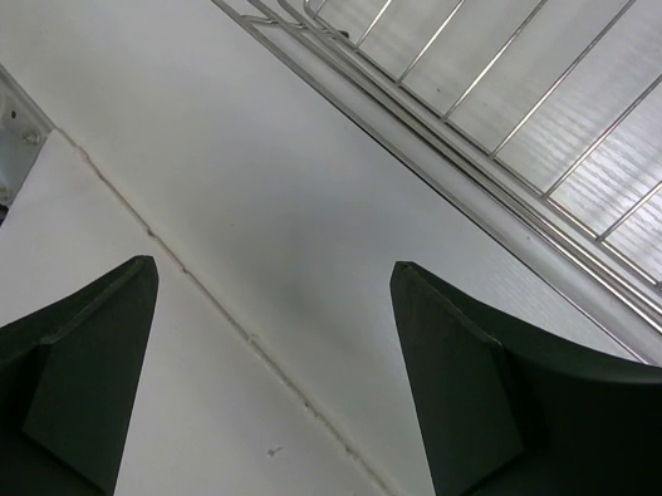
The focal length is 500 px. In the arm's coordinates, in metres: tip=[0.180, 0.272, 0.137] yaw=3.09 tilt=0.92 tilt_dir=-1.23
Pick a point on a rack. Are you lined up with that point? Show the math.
Rack: pixel (500, 20)
Going straight down, the gripper lands at: (389, 231)
Error right in the picture ≈ 0.058 m
Error up in the picture ≈ 0.111 m
Picture right, in the arm's axes = (cos(yaw), sin(yaw)) = (cos(3.09), sin(3.09)) = (-0.999, 0.052)
Picture up, in the arm's axes = (-sin(yaw), cos(yaw)) = (-0.052, -0.999)
Move = error right · picture right + error up · picture up = 0.058 · (-0.999, 0.052) + 0.111 · (-0.052, -0.999) = (-0.064, -0.108) m
New position = tip + move = (0.180, 0.272) + (-0.064, -0.108) = (0.116, 0.164) m
Distance to move = √((-0.064)² + (-0.108)²) = 0.126 m
Lined up (within 0.02 m)? 0.126 ≥ 0.02, so no
